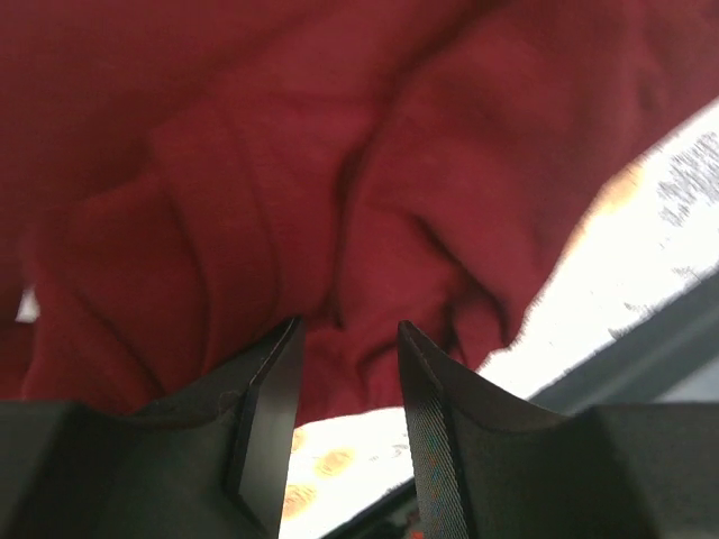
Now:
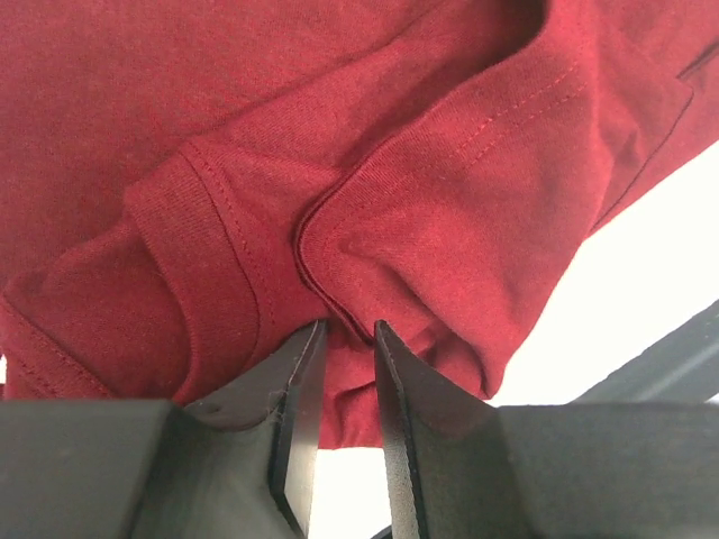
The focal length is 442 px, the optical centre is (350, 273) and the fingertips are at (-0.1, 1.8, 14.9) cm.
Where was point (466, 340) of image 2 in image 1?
[487, 288]
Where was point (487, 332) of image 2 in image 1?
[508, 279]
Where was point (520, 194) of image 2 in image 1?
[552, 132]
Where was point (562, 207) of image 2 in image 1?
[591, 142]
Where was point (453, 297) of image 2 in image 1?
[477, 244]
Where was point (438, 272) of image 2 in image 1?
[465, 219]
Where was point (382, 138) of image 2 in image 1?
[420, 69]
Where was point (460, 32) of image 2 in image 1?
out of view
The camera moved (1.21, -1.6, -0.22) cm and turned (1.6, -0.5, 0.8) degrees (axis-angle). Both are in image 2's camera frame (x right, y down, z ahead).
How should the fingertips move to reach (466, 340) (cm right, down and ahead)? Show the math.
Same point in image 1: (487, 288)
Lens distortion: small
Corrected for the turn = (487, 288) rotated by (-1.6, 0.5, -0.8) degrees = (492, 298)
Disparity in y = 298 - 340 = -42 px
Pixels from centre = 298 - 273 = 25 px
Depth = (focal length · move down - pixels from centre · move ahead) / disparity = (442 · (-1.6) - 25 · (-0.22)) / (-42) = (-707.2 - (-5.5)) / (-42) = -701.7 / (-42) = 16.7 cm
Right of the camera = (x - centre x) · depth / focal length = (466 - 350) · 16.7 / 442 = 4.4 cm
Down from the camera = (y - centre y) · depth / focal length = (340 - 273) · 16.7 / 442 = 2.5 cm
From the fingertips = (right, down, depth) - fingertips = (4.4, 2.5, 16.7) - (-0.1, 1.8, 14.9) = (4.5, 0.7, 1.8) cm
Would closing now pinch that exact spot? no
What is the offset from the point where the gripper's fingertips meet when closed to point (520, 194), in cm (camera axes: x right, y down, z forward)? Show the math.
Same point in image 1: (552, 132)
Lens distortion: small
Corrected for the turn = (552, 132) rotated by (-1.6, 0.5, -0.8) degrees = (553, 142)
Disparity in y = 142 - 194 = -52 px
Pixels from centre = 142 - 273 = -131 px
Depth = (focal length · move down - pixels from centre · move ahead) / disparity = (442 · (-1.6) - (-131) · (-0.22)) / (-52) = (-707.2 - 28.82) / (-52) = -736.02 / (-52) = 14.2 cm
Right of the camera = (x - centre x) · depth / focal length = (520 - 350) · 14.2 / 442 = 5.5 cm
Down from the camera = (y - centre y) · depth / focal length = (194 - 273) · 14.2 / 442 = -2.5 cm
From the fingertips = (right, down, depth) - fingertips = (5.5, -2.5, 14.2) - (-0.1, 1.8, 14.9) = (5.6, -4.3, -0.7) cm
Would closing now pinch that exact spot? no
